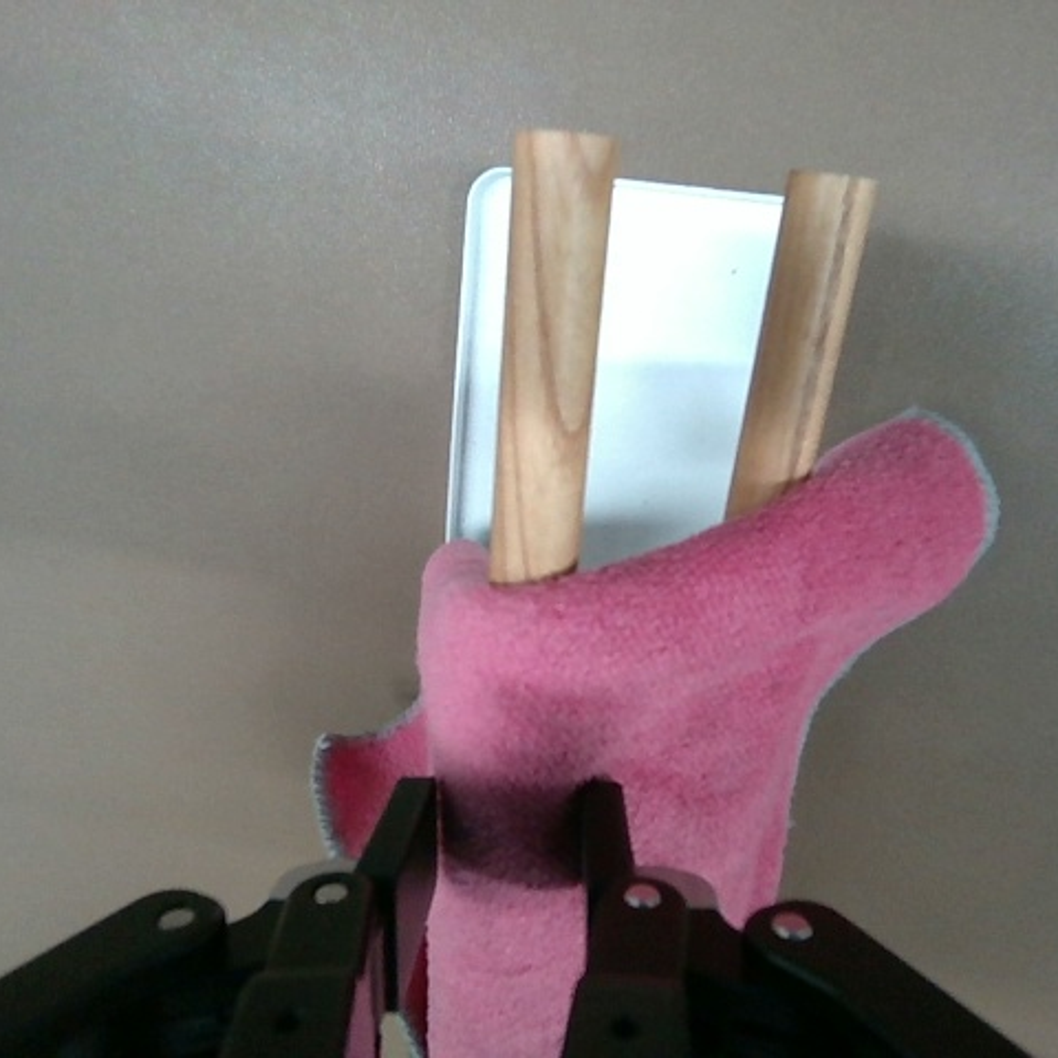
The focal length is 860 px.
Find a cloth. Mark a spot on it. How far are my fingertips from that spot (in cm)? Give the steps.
Where the fingertips would meet: at (504, 861), depth ≈ 16.4 cm
Cloth: at (671, 671), depth ≈ 14.0 cm
Forward = object depth − fingertip depth = 14.0 − 16.4 = -2.4 cm
Right of the fingertips ≈ 2.9 cm
Down from the fingertips ≈ -4.0 cm
Distance = √(forward² + right² + down²) = √((-2.4)² + 2.9² + (-4.0)²) = 5.5 cm
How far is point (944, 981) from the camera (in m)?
0.33
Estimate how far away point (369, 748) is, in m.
0.26
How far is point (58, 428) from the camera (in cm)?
27.5
